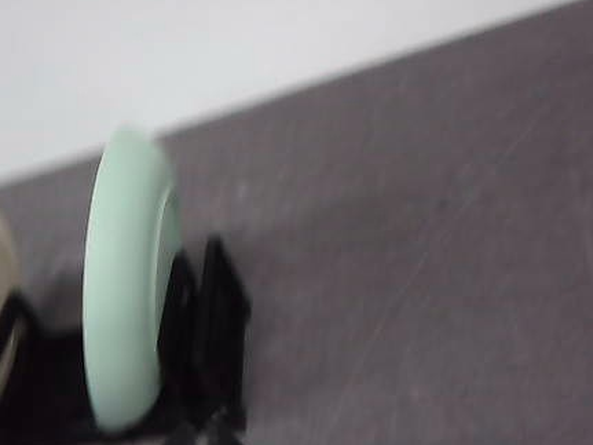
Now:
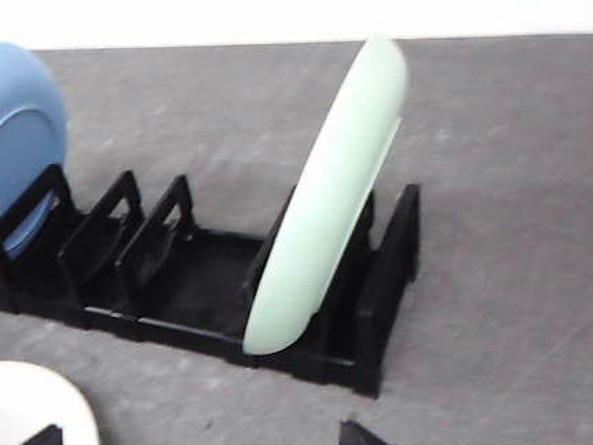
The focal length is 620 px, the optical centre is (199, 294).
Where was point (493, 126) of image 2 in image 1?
[279, 170]
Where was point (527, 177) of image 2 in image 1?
[316, 202]
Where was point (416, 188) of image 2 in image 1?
[217, 241]
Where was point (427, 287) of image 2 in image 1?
[261, 320]
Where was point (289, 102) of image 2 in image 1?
hidden
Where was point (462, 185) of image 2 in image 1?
[267, 225]
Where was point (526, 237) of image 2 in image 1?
[328, 252]
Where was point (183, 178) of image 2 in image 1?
[16, 292]
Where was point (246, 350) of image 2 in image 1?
[106, 429]
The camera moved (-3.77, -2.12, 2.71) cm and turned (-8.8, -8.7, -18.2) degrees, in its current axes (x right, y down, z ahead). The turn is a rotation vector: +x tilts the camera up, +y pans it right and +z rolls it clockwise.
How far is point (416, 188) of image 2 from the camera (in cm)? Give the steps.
Match in image 1: (217, 241)
Lens distortion: small
Corrected for the turn = (217, 241) rotated by (8.8, 8.7, 18.2) degrees = (345, 167)
Parallax in x = 345 − 416 = -71 px
Pixels from centre = 345 − 199 = 146 px
Depth = (focal length × move right − pixels from centre × move ahead) / parallax = (620 × (-3.77) − 146 × 2.71) / (-71) = (-2337.4 − 395.66) / (-71) = -2733.06 / (-71) = 38.5 cm
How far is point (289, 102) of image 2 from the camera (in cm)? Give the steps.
Match in image 1: hidden, so can't triangulate
Depth ≈ 64.4 cm
